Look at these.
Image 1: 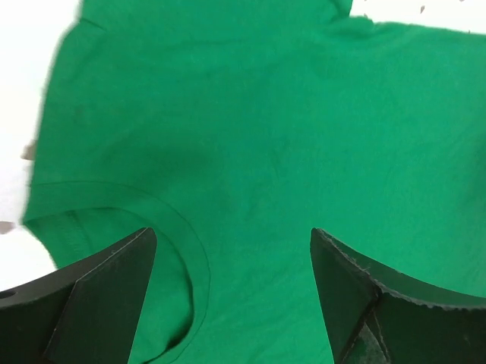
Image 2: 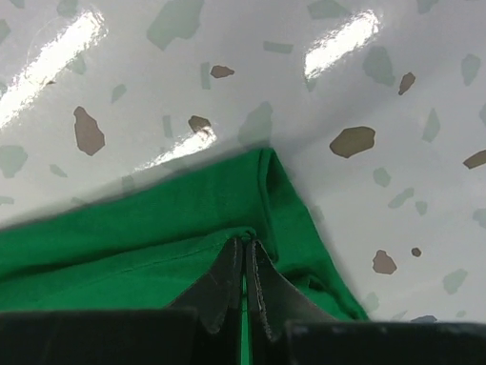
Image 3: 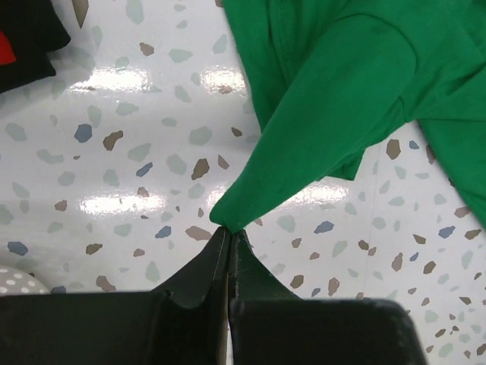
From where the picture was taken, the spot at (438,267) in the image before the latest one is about 20.2 cm away.
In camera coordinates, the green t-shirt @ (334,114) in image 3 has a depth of 17.7 cm.
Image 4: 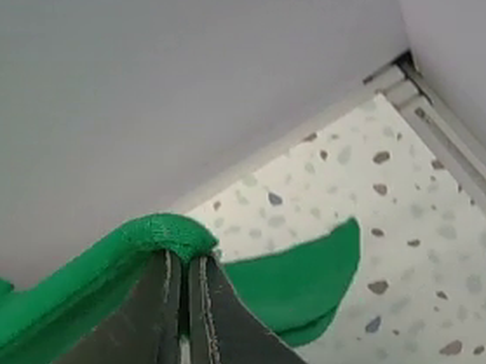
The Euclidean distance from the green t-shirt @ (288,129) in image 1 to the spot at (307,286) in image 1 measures 15.7 cm.
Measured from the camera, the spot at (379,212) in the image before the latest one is 28.7 cm away.
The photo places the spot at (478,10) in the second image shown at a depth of 13.1 cm.
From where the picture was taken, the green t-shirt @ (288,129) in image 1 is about 25.1 cm away.
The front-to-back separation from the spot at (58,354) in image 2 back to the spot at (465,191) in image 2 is 14.2 cm.
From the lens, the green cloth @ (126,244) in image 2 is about 19.0 cm away.
